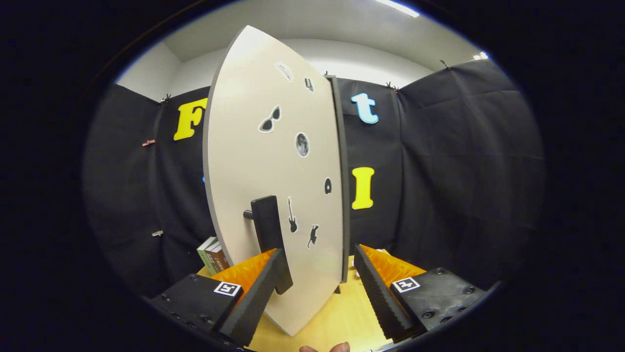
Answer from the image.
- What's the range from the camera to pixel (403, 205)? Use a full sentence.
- Pixel (403, 205) sits 1170 millimeters from the camera.
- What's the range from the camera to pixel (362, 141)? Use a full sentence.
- Pixel (362, 141) sits 1069 millimeters from the camera.
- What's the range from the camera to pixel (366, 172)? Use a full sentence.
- Pixel (366, 172) sits 1113 millimeters from the camera.
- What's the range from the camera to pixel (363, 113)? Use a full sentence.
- Pixel (363, 113) sits 1024 millimeters from the camera.
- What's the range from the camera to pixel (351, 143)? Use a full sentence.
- Pixel (351, 143) sits 1060 millimeters from the camera.
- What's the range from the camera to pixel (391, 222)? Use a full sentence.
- Pixel (391, 222) sits 1217 millimeters from the camera.
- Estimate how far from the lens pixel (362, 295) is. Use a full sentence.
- From where the picture was taken, pixel (362, 295) is about 488 millimeters away.
